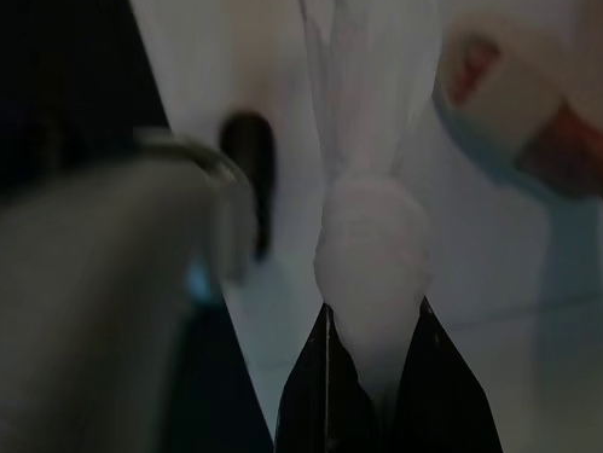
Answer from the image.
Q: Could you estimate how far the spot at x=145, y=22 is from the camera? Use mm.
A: 594 millimetres
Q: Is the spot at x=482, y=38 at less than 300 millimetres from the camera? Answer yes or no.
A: no
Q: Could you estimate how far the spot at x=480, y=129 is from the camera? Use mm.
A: 560 millimetres
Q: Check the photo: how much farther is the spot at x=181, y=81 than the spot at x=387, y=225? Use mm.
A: 512 millimetres
